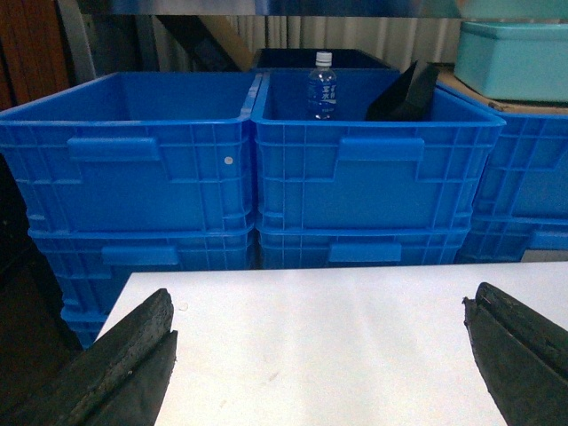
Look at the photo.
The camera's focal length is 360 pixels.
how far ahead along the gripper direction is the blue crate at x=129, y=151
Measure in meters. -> 0.328 metres
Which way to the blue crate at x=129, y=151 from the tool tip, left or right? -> Left
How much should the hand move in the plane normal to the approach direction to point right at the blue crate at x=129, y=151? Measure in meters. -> Left 0.196 metres, down 0.072 metres
